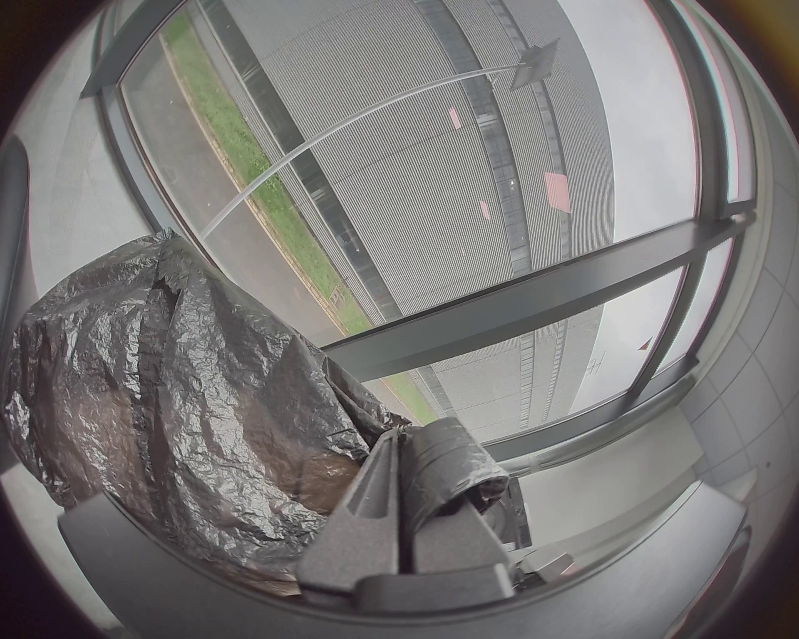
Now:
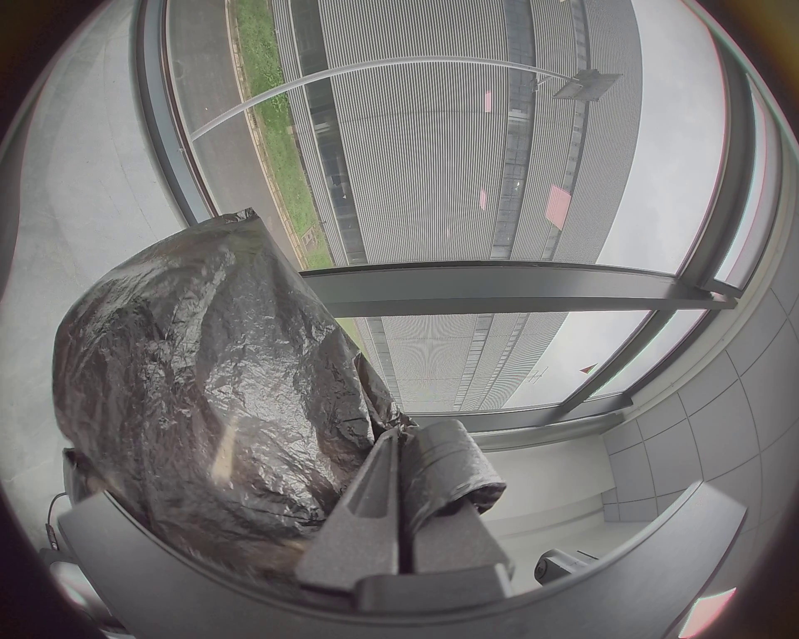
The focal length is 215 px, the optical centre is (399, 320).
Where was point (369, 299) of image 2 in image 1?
[407, 340]
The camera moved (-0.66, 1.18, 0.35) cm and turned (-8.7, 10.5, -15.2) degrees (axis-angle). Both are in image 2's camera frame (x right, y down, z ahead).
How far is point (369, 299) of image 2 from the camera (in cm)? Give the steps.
Same point in image 1: (407, 340)
Lens distortion: small
Without the rotation = (407, 340) rotated by (8.7, -10.5, 15.2) degrees = (367, 304)
Shift in y = 304 - 299 = 5 px, too small to triangulate
Depth ≈ 56.5 cm
